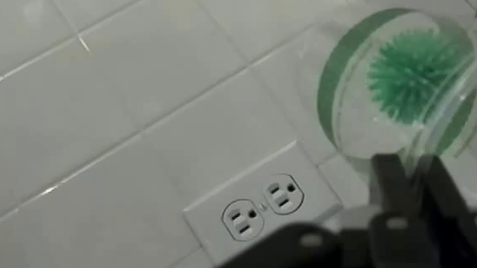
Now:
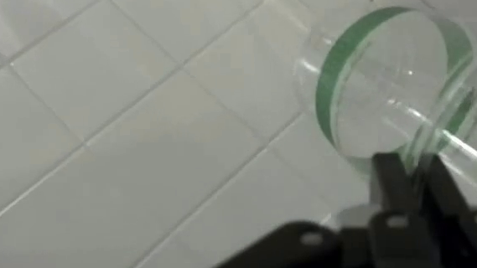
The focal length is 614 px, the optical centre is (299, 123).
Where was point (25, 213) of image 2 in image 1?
[10, 89]
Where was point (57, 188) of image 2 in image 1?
[44, 71]
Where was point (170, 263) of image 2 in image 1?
[136, 157]
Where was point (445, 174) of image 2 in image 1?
on the gripper
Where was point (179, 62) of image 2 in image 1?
out of view
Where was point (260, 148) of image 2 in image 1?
[241, 67]
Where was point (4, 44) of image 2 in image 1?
out of view
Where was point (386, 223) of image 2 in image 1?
on the gripper
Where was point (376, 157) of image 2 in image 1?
on the gripper
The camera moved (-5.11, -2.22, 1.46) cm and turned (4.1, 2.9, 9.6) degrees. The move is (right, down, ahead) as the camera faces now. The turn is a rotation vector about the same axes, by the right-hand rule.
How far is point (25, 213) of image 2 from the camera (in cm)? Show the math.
In image 1: (10, 89)
Lens distortion: small
Without the rotation = (10, 89) rotated by (-4.1, -2.9, -9.6) degrees = (-27, 185)
Disparity in x = -27 - 25 = -52 px
Pixels from centre = -27 - 299 = -326 px
Depth = (focal length × move right - pixels from centre × move ahead) / disparity = (614 × (-5.11) - (-326) × 1.46) / (-52) = (-3137.54 - (-475.96)) / (-52) = -2661.58 / (-52) = 51.2 cm
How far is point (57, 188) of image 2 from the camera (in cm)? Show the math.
In image 1: (44, 71)
Lens distortion: small
Without the rotation = (44, 71) rotated by (-4.1, -2.9, -9.6) degrees = (6, 161)
Disparity in x = 6 - 57 = -51 px
Pixels from centre = 6 - 299 = -293 px
Depth = (focal length × move right - pixels from centre × move ahead) / disparity = (614 × (-5.11) - (-293) × 1.46) / (-51) = (-3137.54 - (-427.78)) / (-51) = -2709.76 / (-51) = 53.1 cm
